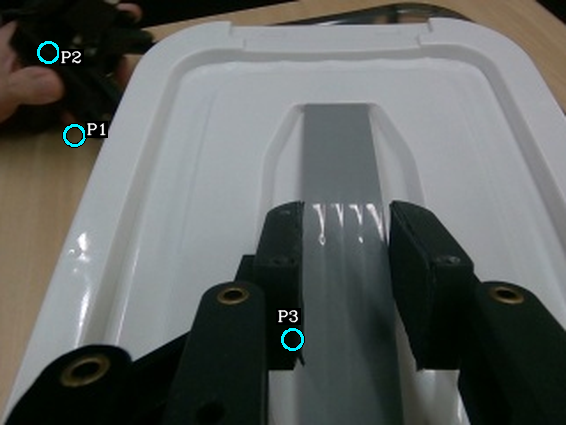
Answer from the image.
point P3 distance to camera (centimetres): 8.0
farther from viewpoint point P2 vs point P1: point P1
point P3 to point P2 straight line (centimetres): 27.9
